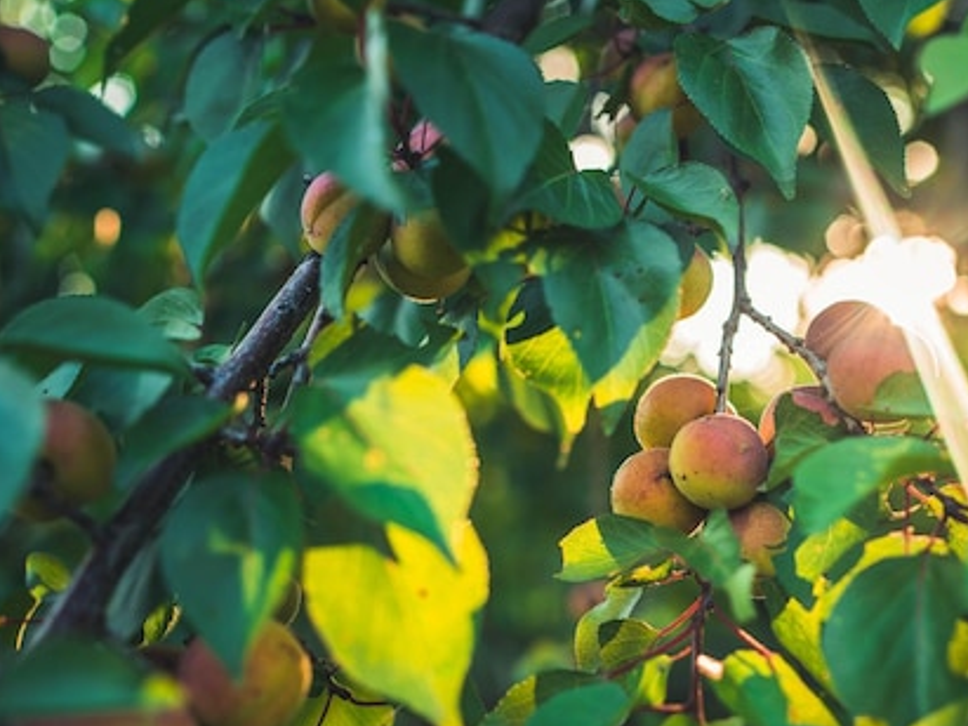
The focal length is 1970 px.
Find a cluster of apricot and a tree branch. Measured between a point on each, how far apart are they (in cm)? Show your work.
Cluster of apricot: at (189, 713), depth ≈ 52.9 cm
Tree branch: at (175, 467), depth ≈ 56.1 cm
Difference across the image ≈ 6.7 cm
Depth difference = 56.1 − 52.9 = 3.2 cm
Straight-line distance = √(difference across the image² + depth difference²) = √(6.7² + 3.2²) = 7.4 cm
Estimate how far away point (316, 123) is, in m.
0.527
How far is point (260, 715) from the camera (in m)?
0.544
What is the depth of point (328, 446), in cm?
51.4
